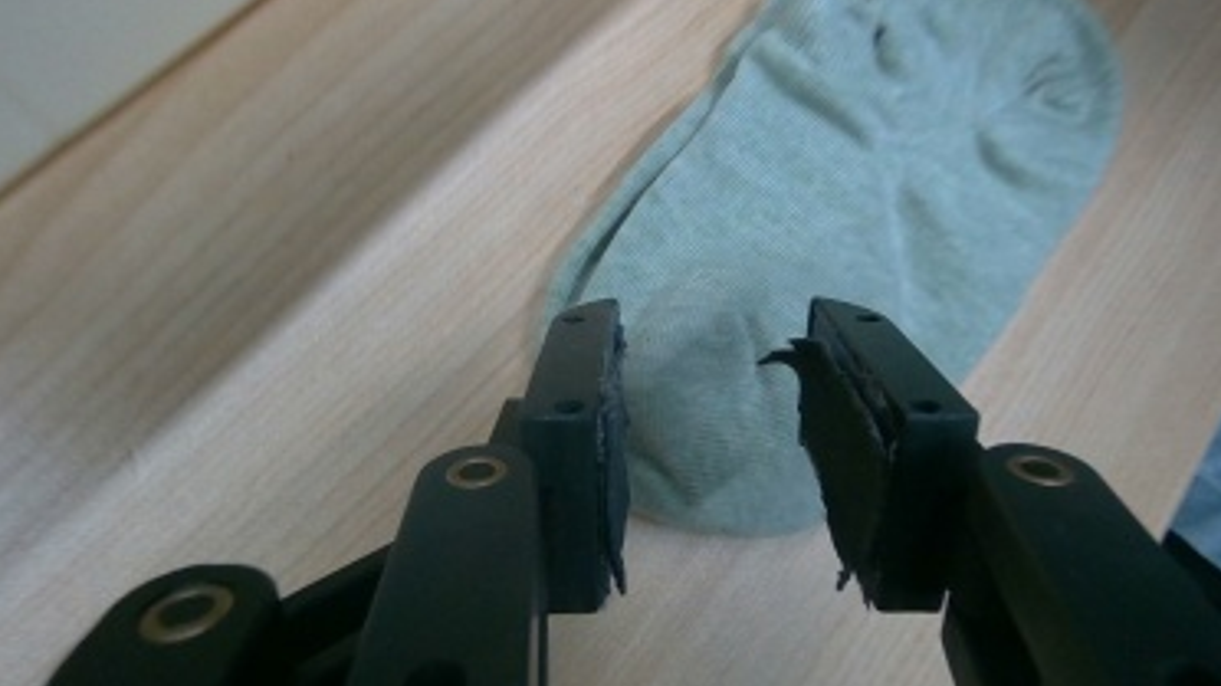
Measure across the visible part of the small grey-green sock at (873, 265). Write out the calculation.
Actual size ≈ 8.4 cm
Opposite edges: (684, 113), (980, 352)
Size in the image = √((980 − 684)² + (352 − 113)²) = 380 px
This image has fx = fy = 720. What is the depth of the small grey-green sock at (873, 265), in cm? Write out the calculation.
Depth = focal length × actual size / size in the image = 720 × 8.4 / 380 = 15.9 cm
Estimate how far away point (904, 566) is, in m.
0.082
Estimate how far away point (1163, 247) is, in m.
0.184
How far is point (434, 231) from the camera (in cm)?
13.1
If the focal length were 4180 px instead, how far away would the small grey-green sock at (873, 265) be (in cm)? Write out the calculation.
Depth = focal length × actual size / size in the image = 4180 × 8.4 / 380 = 92.4 cm
